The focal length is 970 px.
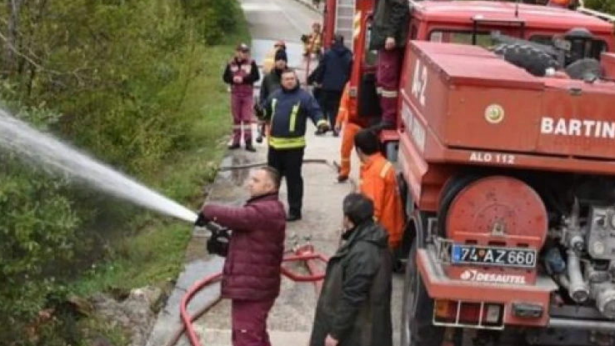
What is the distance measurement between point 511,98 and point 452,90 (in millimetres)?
317

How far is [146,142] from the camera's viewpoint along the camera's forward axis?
12.3 m

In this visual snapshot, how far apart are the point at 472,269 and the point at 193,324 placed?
9.42 ft

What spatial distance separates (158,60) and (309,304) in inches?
265

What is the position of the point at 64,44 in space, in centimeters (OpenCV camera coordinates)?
(-273, -144, 1087)

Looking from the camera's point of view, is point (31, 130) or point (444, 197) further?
point (31, 130)

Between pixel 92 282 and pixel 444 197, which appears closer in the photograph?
pixel 444 197

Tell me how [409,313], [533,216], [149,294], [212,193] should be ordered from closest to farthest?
[533,216] < [409,313] < [149,294] < [212,193]

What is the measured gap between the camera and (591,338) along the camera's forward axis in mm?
5499

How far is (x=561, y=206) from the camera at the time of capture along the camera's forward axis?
560 cm

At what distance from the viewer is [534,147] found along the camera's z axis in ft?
17.0

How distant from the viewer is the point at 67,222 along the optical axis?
639cm

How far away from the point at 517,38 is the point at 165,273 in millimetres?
3726

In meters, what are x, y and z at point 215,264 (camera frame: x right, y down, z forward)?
(-0.86, 0.85, 9.04)

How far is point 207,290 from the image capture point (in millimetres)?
8233

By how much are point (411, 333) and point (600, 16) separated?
13.9 ft

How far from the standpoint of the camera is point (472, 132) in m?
5.14

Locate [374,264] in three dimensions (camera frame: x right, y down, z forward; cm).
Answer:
(37, 50, 528)

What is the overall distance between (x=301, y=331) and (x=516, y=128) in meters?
2.98

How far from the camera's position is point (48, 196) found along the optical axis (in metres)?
6.69

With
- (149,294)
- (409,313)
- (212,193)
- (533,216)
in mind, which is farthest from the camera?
(212,193)

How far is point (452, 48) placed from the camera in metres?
6.78
